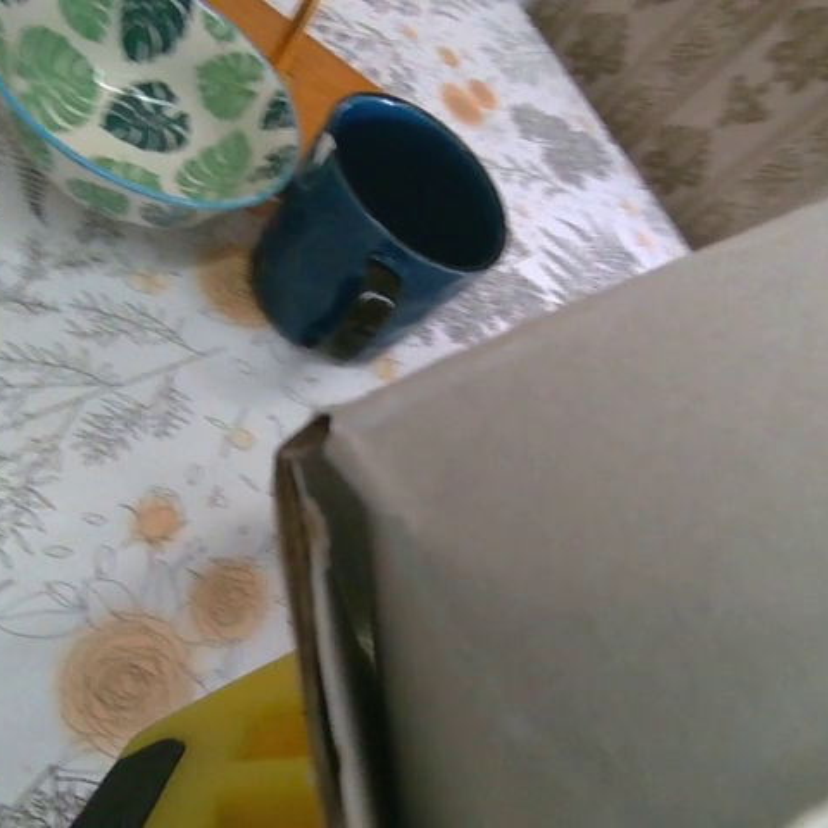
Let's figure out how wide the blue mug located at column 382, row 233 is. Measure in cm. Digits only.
8.1
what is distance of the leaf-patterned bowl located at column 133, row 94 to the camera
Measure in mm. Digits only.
297
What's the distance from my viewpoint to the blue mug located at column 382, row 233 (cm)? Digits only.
24.0
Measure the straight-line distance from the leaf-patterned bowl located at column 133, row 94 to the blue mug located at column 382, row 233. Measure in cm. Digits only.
14.7
